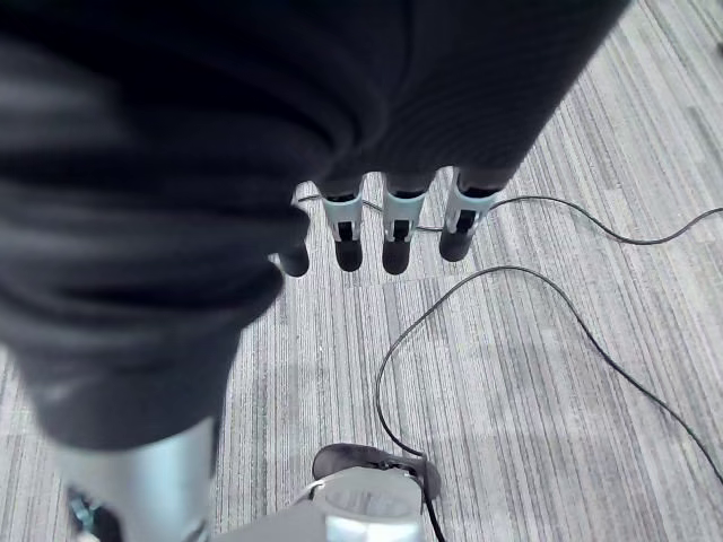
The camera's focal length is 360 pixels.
what is distance of the point at (634, 372) to the camera
I need it in centimeters. Number only.
59.0
Where along the depth axis is the point at (465, 403), counting from the camera? I need it in centimeters. Number only.
59.9
Between the point at (450, 332) and the point at (588, 20), which is nearer the lens?
point at (588, 20)
Which lies at a shorter distance from the camera: the point at (250, 313) or the point at (371, 370)?
point at (250, 313)
What's the distance between the point at (465, 403) and the point at (634, 372)? I need it in centimeters. Number only.
28.4
How far into the scene is the point at (664, 103), counting from the camera? I need it in centimeters. Number only.
76.5
